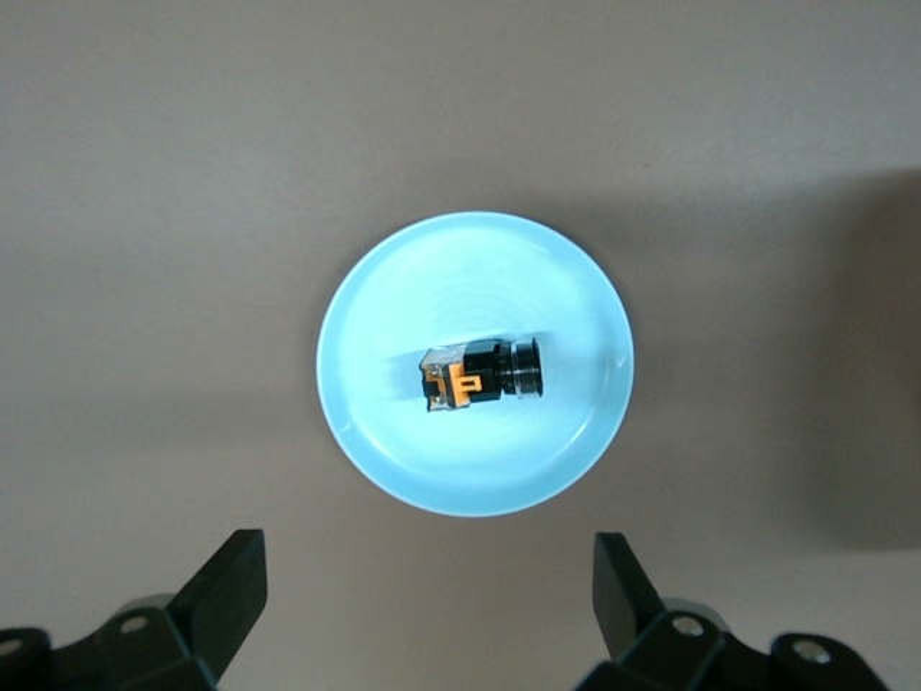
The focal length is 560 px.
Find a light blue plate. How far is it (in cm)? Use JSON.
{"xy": [475, 274], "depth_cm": 32.8}
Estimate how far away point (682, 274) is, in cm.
33.6
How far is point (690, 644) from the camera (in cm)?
9.9
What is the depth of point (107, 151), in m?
0.31
